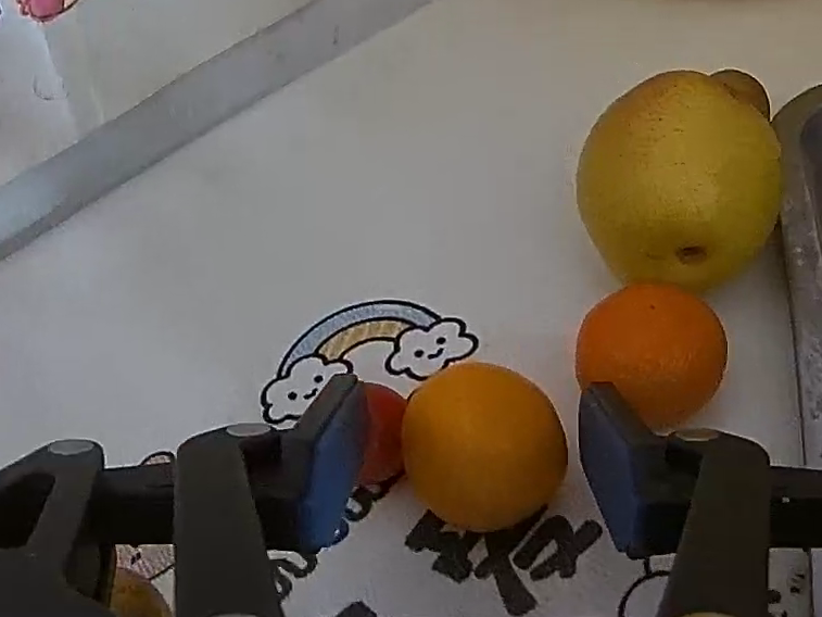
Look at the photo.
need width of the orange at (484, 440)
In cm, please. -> I'd say 3.2cm.
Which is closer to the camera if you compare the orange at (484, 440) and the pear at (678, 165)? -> I'd say the orange.
